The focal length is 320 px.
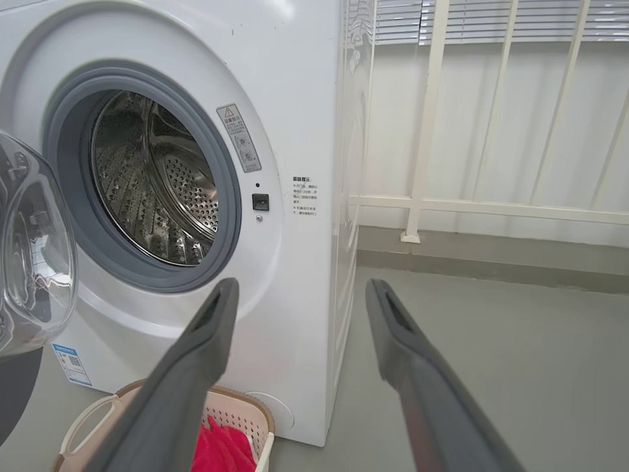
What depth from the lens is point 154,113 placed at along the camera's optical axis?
0.78m

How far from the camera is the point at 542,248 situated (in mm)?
1298

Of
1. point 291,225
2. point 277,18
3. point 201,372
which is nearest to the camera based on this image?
point 201,372

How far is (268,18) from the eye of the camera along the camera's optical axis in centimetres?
33.3

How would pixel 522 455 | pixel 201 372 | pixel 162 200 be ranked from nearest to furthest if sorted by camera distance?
pixel 201 372, pixel 522 455, pixel 162 200

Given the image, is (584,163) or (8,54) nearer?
(8,54)

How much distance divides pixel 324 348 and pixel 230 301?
39.9 cm

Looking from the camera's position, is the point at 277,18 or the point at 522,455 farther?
the point at 522,455

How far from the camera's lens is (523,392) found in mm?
719

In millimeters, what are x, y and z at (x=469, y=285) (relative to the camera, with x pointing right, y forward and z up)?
(555, 1189, -181)

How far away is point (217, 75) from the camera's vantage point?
0.38 meters

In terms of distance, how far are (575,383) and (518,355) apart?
0.412 feet

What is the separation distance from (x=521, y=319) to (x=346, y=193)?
0.82 meters

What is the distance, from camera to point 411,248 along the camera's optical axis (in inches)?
51.23

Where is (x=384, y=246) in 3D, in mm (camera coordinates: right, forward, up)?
(274, 1310, -44)

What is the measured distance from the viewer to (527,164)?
1.29 meters

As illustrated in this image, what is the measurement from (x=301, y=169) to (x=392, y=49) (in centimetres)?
113.0

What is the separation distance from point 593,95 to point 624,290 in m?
0.67

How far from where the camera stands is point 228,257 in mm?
469

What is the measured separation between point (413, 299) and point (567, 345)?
0.42 metres

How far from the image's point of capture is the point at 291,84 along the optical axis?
1.148ft

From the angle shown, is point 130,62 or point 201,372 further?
point 130,62

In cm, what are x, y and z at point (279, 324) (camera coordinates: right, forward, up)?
(-5.3, 46.6, -13.1)
